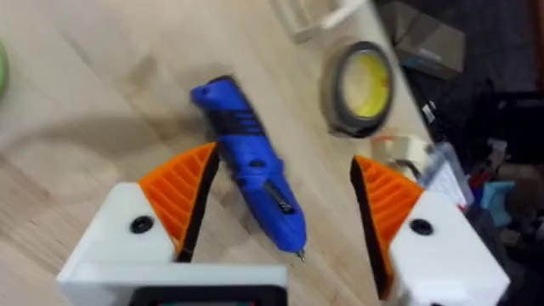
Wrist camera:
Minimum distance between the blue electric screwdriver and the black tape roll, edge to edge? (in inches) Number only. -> 3.5
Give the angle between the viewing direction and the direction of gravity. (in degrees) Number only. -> 31
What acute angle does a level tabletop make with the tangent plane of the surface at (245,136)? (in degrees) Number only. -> 9
